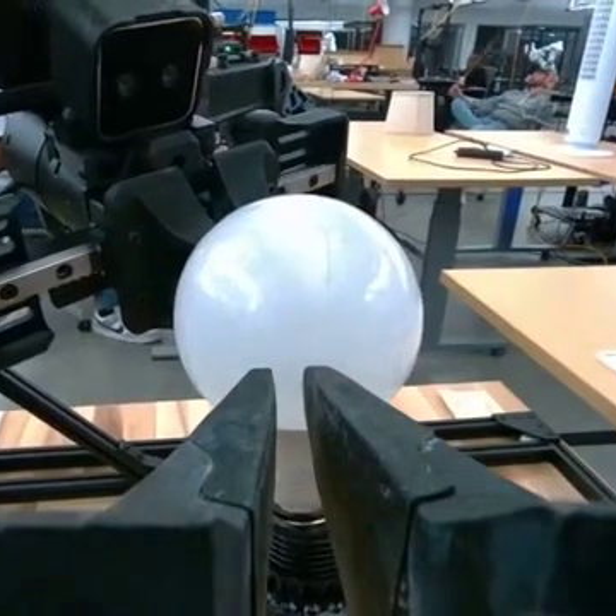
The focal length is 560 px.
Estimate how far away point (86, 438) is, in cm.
59.4
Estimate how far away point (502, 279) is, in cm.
107.8
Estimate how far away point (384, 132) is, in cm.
267.2
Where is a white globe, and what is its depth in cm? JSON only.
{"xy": [298, 298], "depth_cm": 12.9}
